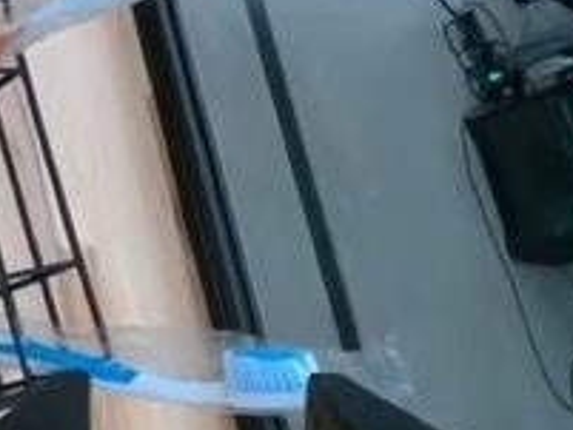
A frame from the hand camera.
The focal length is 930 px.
pixel <55, 18> depth from viewpoint	1 ft
range to pixel <260, 140>	7 ft
measured depth of pixel <477, 220>	9 ft
depth difference (pixel <545, 223> farther than pixel <295, 289>)	3 ft
